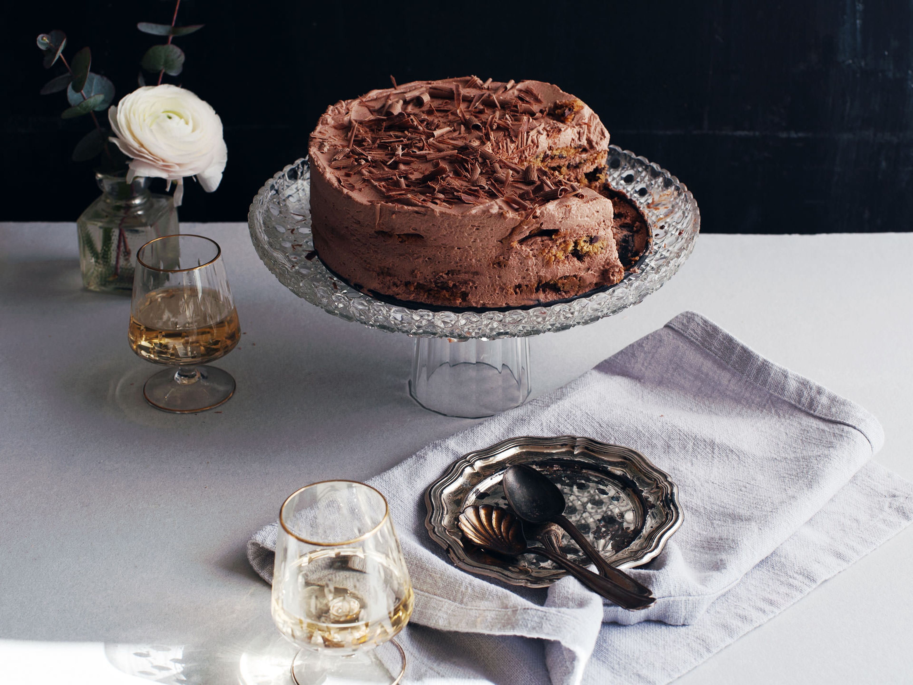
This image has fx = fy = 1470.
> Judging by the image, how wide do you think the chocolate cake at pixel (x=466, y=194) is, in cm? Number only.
18.9
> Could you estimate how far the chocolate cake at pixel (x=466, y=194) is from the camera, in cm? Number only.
90.6
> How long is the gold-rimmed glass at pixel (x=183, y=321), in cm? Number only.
11.2
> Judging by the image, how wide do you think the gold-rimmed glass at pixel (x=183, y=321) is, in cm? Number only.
6.8
